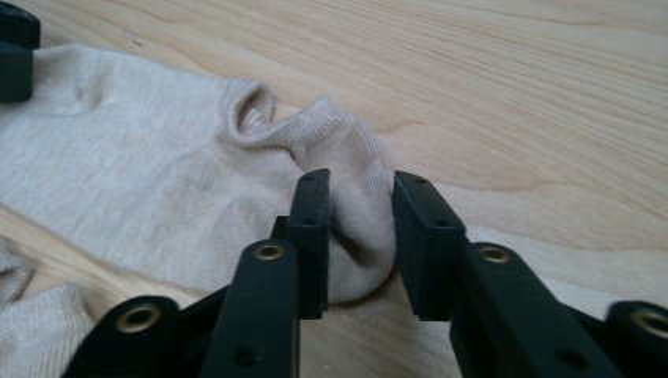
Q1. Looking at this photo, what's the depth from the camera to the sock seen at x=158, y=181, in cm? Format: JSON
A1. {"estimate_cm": 10.2}

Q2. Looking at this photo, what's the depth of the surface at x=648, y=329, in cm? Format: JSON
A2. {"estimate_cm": 5.5}

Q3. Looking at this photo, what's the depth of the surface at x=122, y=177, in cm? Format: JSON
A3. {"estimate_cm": 10.6}

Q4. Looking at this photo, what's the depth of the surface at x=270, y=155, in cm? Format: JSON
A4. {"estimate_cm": 10.9}

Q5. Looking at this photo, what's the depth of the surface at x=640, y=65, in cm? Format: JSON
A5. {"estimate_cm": 14.2}

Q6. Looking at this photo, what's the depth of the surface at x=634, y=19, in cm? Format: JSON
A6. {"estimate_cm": 15.6}

